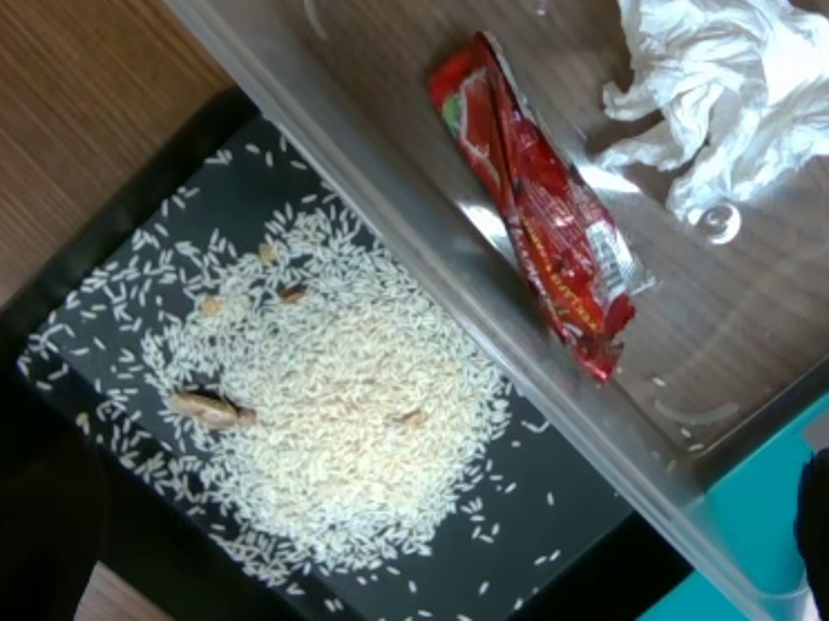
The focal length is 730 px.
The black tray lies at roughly 29.5cm from the camera.
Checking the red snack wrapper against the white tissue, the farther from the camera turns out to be the red snack wrapper.
